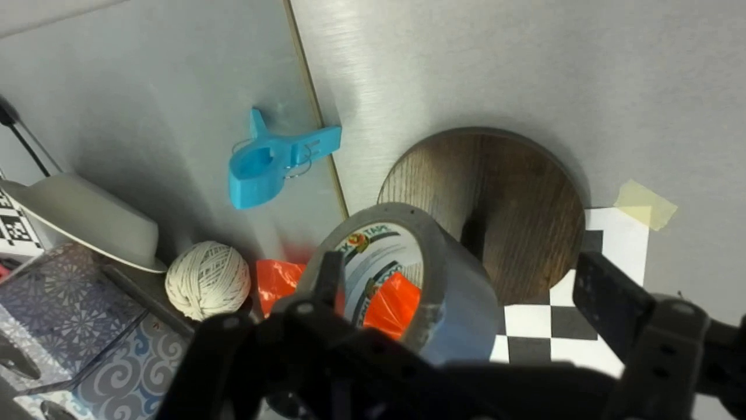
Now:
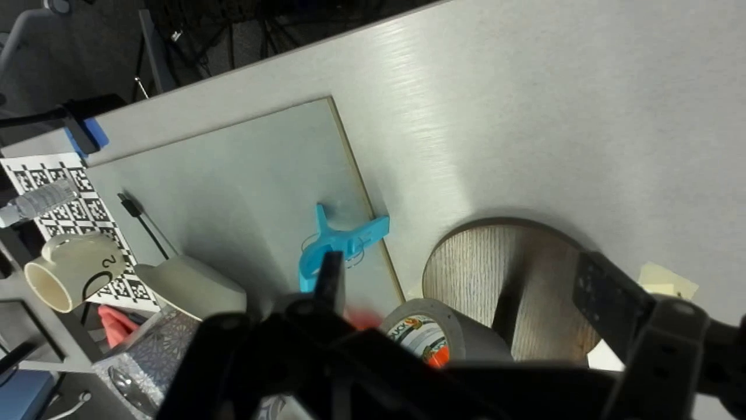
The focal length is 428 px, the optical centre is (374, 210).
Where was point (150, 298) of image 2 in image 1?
[32, 239]
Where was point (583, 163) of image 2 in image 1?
[575, 57]
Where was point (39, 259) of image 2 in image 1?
out of view
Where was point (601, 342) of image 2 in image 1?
[569, 273]
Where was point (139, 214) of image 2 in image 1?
[12, 123]
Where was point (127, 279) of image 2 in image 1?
[1, 215]
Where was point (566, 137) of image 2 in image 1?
[561, 23]
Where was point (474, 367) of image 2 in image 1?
on the gripper
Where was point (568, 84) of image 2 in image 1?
out of view
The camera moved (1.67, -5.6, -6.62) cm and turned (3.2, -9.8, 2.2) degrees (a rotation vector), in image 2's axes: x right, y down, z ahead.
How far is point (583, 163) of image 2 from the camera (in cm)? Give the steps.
Same point in image 1: (575, 57)
Lens distortion: small
Without the rotation = (575, 57) rotated by (-3.2, 9.8, -2.2) degrees = (661, 60)
Parallax in y = 60 - 163 = -103 px
Pixels from centre = 60 - 210 = -150 px
Depth = (focal length * move down - pixels from centre * move ahead) / parallax = (428 * (-5.6) - (-150) * (-6.62)) / (-103) = (-2396.8 - 993) / (-103) = -3389.8 / (-103) = 32.9 cm
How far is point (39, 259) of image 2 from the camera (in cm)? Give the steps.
Same point in image 1: out of view, so can't triangulate
Estimated depth ≈ 57.3 cm
